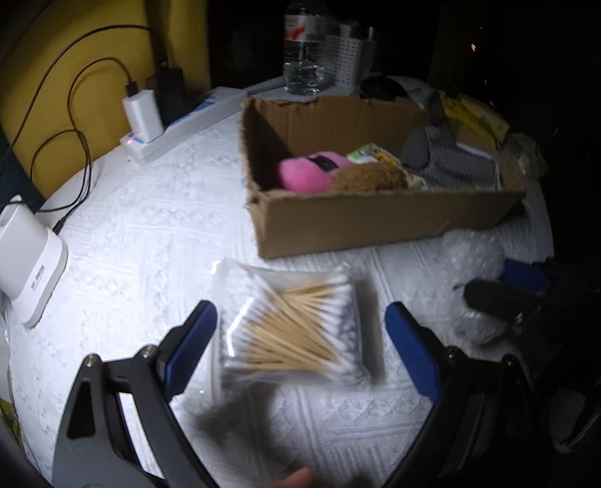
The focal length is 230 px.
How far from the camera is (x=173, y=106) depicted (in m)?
0.213

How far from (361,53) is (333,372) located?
0.494 meters

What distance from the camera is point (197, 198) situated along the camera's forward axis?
0.188 meters

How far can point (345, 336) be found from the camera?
0.105 meters

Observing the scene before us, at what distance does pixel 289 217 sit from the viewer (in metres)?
0.114

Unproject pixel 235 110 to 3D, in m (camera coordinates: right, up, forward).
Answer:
(-0.093, 0.191, 0.288)

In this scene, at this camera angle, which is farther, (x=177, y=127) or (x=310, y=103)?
(x=177, y=127)

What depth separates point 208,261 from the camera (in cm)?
15.5

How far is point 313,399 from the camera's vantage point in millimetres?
109

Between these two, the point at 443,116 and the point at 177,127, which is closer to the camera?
the point at 443,116

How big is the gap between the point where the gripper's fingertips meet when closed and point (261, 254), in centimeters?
4.1

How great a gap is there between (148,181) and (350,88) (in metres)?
0.408

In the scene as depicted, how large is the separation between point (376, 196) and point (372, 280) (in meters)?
0.070

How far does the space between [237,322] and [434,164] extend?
208mm

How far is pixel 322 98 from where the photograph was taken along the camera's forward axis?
0.587 feet

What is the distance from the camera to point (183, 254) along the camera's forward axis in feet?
0.512

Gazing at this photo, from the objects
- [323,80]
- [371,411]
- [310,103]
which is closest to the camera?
[371,411]

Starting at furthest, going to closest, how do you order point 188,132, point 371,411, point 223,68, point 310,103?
point 223,68 > point 188,132 > point 310,103 > point 371,411

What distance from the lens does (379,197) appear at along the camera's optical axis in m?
0.110

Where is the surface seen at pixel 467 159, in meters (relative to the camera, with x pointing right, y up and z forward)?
(0.154, 0.076, 0.161)

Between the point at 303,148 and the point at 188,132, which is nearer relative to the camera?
the point at 303,148

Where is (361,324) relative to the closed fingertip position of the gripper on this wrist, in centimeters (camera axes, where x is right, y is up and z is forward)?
(4.0, -1.8, 0.7)

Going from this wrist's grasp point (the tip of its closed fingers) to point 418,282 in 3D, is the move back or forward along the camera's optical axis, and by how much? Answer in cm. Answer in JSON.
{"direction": "forward", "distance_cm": 2.6}

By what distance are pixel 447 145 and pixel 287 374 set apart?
22.9 cm

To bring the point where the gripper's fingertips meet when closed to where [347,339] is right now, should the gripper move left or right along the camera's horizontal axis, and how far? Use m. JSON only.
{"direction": "right", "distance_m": 0.024}

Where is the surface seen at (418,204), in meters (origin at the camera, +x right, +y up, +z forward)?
(0.070, 0.022, 0.122)

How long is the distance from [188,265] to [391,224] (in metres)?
0.142
